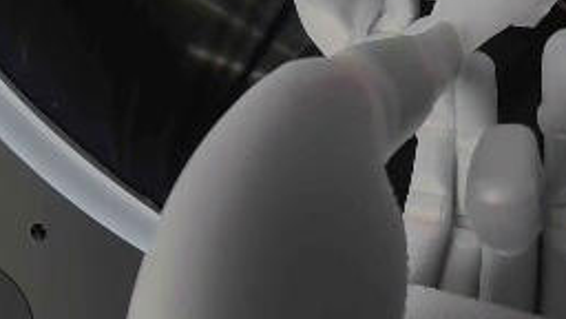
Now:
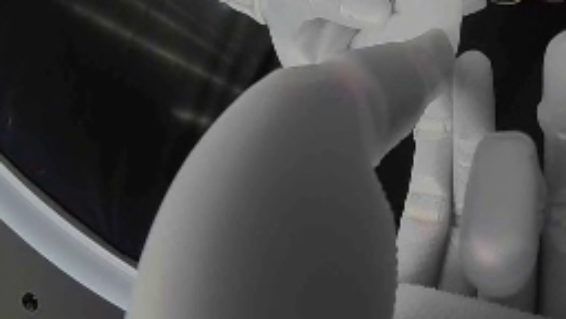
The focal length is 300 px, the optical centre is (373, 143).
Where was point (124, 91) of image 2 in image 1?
[141, 30]
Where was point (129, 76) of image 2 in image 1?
[146, 15]
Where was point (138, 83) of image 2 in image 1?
[154, 23]
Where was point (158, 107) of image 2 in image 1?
[173, 48]
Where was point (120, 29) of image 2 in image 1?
out of view
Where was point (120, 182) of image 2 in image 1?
[133, 118]
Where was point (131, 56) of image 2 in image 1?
out of view
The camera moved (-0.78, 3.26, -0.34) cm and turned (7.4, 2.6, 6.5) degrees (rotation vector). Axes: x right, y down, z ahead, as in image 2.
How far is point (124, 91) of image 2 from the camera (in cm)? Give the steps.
Match in image 1: (141, 30)
Lens distortion: too large to triangulate
Depth by eye ≈ 84.0 cm
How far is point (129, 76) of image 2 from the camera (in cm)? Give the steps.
Match in image 1: (146, 15)
Lens distortion: too large to triangulate
Depth by eye ≈ 83.0 cm
